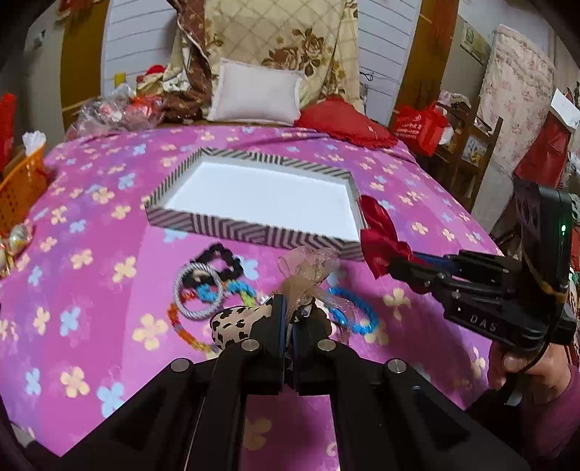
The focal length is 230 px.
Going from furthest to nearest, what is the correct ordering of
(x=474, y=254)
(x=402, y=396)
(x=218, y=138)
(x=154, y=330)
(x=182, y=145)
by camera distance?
(x=218, y=138) → (x=182, y=145) → (x=154, y=330) → (x=474, y=254) → (x=402, y=396)

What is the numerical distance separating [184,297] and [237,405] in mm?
197

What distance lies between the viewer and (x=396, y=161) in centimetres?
72.5

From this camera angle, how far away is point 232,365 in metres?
0.06

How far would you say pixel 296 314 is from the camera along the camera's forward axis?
0.10m

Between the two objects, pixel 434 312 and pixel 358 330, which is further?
pixel 434 312

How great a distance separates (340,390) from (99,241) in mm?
357

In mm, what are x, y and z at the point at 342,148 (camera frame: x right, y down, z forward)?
(171, -287, 686)

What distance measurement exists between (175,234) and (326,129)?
693 millimetres

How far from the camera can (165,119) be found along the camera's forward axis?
763 mm

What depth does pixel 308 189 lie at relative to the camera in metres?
0.43

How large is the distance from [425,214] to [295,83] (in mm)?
896

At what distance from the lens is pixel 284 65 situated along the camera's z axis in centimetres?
89.1

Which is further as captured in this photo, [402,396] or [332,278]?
[332,278]

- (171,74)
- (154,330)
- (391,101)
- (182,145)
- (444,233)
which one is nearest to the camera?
(154,330)

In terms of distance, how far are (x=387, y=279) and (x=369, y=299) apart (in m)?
0.05

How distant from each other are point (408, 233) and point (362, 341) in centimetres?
25.6

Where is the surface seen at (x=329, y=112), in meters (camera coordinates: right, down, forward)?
(0.161, -0.511, 0.825)

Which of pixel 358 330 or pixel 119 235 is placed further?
pixel 119 235

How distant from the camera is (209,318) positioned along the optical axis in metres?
0.21

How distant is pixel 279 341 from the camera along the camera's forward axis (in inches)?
3.20

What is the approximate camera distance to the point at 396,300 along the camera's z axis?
0.27 metres

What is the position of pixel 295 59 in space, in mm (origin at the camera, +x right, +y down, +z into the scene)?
(26, -875, 865)
